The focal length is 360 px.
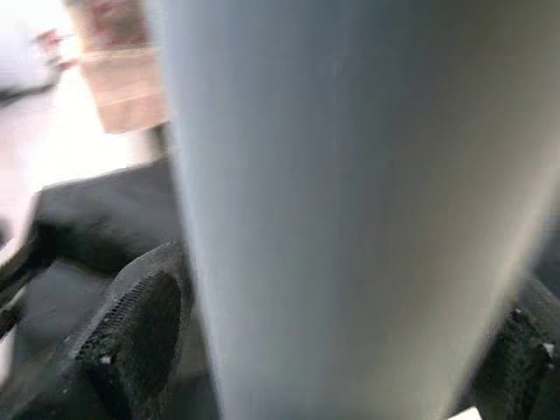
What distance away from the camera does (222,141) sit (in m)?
0.04

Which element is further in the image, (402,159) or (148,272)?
(148,272)

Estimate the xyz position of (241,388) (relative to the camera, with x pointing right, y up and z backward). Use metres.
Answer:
(-0.008, -0.036, -0.070)

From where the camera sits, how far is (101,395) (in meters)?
0.06

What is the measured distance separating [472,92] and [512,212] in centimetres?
1.8

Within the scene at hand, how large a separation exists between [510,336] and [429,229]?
0.04 m

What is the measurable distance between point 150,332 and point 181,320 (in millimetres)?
14

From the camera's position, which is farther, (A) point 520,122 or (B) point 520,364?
(B) point 520,364

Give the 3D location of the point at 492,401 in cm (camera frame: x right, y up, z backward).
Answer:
(4.1, -3.8, -6.8)

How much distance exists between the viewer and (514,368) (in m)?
0.06

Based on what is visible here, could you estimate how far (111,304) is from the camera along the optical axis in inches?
2.54

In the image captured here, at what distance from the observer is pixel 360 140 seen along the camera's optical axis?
0.04m

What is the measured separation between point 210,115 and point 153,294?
0.04 metres

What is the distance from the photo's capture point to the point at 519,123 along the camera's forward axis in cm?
3.8

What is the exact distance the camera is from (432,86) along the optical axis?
0.04 m

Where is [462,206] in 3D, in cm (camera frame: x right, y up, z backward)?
(2.2, 0.0, -4.2)

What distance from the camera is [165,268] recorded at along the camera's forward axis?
7.6cm

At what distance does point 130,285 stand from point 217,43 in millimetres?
51

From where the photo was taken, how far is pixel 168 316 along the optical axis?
79mm

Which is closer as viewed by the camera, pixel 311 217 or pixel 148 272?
pixel 311 217
